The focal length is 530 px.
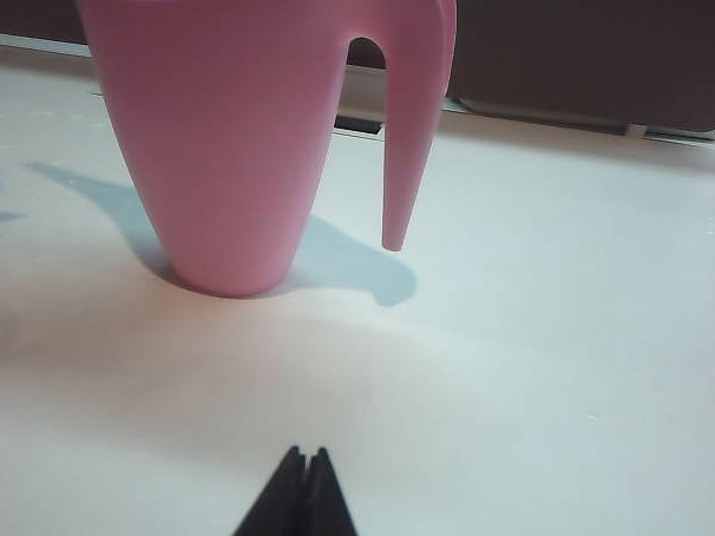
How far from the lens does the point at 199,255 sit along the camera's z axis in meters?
0.343

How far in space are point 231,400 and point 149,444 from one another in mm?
45

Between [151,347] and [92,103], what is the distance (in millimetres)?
493

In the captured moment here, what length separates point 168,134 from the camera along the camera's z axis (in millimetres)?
283

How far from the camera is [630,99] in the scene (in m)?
0.693

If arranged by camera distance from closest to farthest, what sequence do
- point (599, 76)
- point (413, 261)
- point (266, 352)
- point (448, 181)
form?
point (266, 352), point (413, 261), point (448, 181), point (599, 76)

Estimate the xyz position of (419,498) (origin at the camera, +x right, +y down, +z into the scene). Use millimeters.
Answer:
(29, 106, 250)

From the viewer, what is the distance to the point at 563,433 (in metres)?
0.288

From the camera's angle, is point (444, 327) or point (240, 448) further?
point (444, 327)

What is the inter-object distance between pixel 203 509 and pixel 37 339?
0.522 ft

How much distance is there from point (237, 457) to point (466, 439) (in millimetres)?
116

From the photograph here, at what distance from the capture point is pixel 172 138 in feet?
0.932

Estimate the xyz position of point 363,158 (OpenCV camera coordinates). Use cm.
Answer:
(0.7, -12.2, 60.0)

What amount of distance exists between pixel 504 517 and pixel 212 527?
0.129m

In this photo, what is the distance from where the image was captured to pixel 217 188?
0.994ft

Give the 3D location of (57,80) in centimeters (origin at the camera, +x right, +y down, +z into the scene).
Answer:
(-41.7, -26.0, 74.8)

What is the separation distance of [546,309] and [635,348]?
0.060 metres

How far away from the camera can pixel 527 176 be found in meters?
0.591

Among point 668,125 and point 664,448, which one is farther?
point 668,125

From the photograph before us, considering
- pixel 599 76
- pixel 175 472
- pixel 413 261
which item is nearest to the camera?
pixel 175 472

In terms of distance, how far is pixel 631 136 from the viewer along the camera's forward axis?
28.92 inches

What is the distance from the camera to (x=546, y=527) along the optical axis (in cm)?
24.2

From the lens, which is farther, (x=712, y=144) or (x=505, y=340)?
(x=712, y=144)
